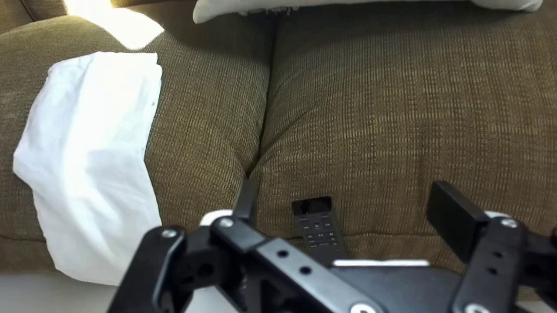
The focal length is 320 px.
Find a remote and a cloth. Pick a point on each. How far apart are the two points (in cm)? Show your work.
Remote: pixel (320, 226), depth ≈ 35.8 cm
Cloth: pixel (100, 164), depth ≈ 39.3 cm
Offset across the image ≈ 27.4 cm
Depth offset = 39.3 - 35.8 = 3.5 cm
Distance = √(offset across the image² + depth offset²) = √(27.4² + 3.5²) = 27.6 cm
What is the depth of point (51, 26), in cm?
56.2
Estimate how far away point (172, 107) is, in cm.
43.4
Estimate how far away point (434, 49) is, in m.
0.415
